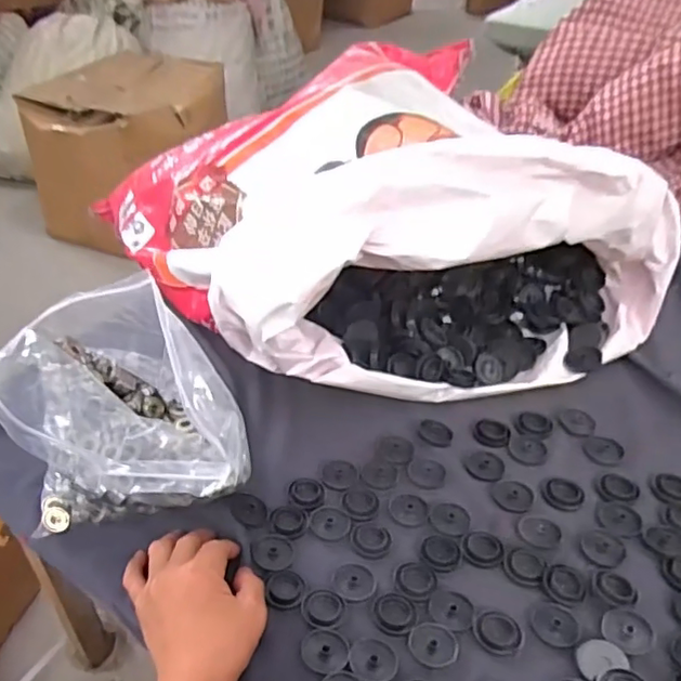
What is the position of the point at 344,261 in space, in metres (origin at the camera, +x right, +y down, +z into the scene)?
(-0.001, -0.059, 0.544)

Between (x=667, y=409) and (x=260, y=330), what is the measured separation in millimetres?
395

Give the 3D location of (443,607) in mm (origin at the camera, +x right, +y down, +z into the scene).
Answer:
(76, 200, 461)

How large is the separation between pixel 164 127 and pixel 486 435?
1466mm

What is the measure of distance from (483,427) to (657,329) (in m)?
0.25

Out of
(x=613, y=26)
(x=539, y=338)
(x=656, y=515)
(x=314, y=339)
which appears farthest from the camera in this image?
(x=613, y=26)

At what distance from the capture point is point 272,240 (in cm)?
59.9

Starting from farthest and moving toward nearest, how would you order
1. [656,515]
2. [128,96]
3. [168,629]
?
[128,96], [656,515], [168,629]

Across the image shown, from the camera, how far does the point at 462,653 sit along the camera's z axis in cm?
43.4

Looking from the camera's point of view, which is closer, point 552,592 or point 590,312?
point 552,592

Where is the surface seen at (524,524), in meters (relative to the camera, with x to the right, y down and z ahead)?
(0.149, 0.155, 0.532)

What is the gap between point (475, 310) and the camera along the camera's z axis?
0.73 meters

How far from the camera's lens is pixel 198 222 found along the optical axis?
73.6 centimetres

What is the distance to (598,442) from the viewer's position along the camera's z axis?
2.034ft

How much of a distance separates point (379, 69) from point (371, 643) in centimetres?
66.5

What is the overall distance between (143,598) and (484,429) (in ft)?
1.16

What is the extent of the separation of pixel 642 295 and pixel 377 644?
48.7 centimetres

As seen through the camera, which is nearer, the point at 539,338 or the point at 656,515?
the point at 656,515

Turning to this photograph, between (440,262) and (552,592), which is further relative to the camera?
(440,262)

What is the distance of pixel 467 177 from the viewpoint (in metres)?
0.59

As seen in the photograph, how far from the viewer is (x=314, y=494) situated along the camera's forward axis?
539mm

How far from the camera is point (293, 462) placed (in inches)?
22.21

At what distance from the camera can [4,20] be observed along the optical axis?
229.8 cm
